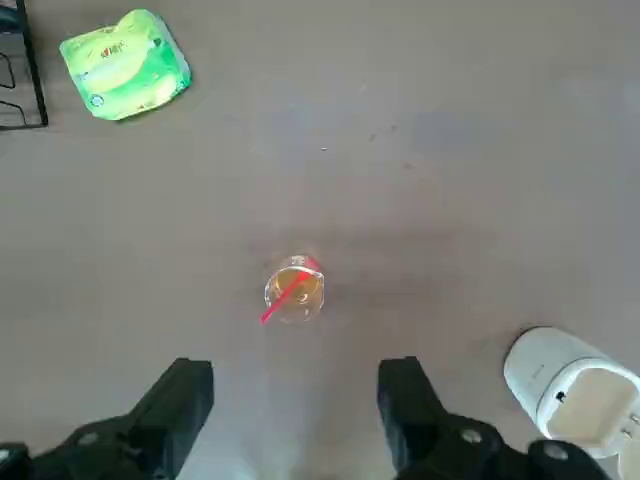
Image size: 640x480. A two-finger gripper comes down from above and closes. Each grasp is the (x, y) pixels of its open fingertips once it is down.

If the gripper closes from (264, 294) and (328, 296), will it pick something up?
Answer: Yes

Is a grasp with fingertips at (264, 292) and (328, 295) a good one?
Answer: Yes

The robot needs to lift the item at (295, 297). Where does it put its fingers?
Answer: [[266, 278], [328, 292]]

